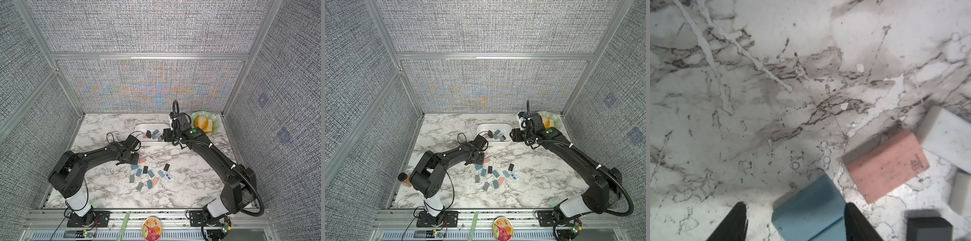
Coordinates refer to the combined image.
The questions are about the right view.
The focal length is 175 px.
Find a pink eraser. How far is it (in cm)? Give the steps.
Location: (886, 164)
Edges: (856, 185), (920, 146)
Size in pixels = √((920 - 856)² + (185 - 146)²) = 75 px
Physical size ≈ 4.2 cm
Depth = focal length · physical size / size in pixels = 175 · 4.2 / 75 = 9.8 cm
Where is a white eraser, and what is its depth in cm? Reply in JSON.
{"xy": [959, 139], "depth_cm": 10.1}
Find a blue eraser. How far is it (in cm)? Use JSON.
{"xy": [807, 212], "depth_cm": 10.7}
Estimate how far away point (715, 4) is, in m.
0.096
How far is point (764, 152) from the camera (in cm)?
10.9
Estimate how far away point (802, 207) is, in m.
0.107
